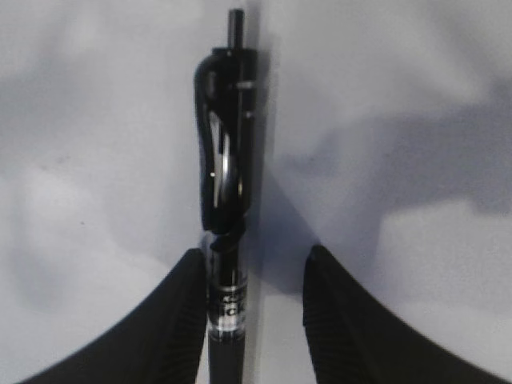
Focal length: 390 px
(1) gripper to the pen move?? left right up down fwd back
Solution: 0.007m left; 0.025m up; 0.008m back
